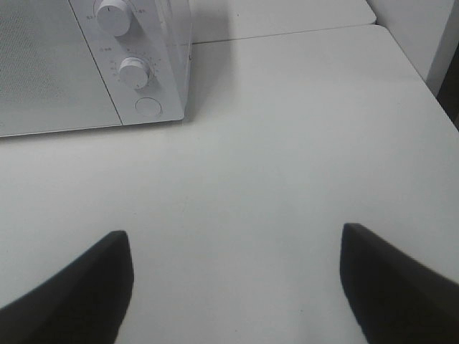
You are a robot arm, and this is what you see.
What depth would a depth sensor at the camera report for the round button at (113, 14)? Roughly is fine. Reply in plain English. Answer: It's 39 centimeters away.
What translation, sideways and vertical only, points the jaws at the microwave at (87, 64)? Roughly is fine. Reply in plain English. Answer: It needs 17 centimeters to the left and 2 centimeters up.
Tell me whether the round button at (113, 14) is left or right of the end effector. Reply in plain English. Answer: Left, that's it.
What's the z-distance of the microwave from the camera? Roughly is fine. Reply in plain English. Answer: About 45 centimeters from the camera.
